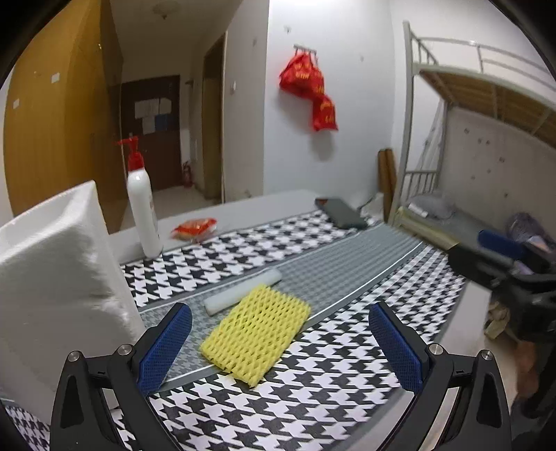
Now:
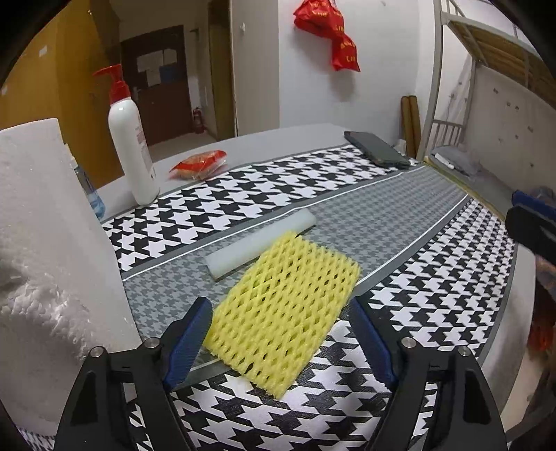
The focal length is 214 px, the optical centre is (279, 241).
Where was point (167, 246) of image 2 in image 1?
[173, 292]
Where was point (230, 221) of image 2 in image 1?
[220, 276]
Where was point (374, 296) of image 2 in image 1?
[321, 326]
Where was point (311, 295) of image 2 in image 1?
[274, 324]
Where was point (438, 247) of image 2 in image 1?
[381, 290]
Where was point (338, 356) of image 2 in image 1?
[294, 363]
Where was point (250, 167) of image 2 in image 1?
[236, 233]
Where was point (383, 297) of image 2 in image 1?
[328, 327]
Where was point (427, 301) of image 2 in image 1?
[365, 329]
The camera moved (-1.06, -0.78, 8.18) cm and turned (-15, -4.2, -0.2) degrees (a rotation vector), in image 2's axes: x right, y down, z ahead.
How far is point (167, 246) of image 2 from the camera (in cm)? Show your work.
In image 1: (173, 292)
Lens distortion: too large to triangulate
Estimated depth ≈ 19.2 cm
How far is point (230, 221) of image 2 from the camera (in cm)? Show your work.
In image 1: (220, 276)
Lens distortion: small
With the camera's turn undone = (220, 276) rotated by (15, 4.2, 0.2) degrees = (237, 219)
Parallax in x = 237 − 230 = 7 px, too small to triangulate
Estimated depth ≈ 21.6 cm
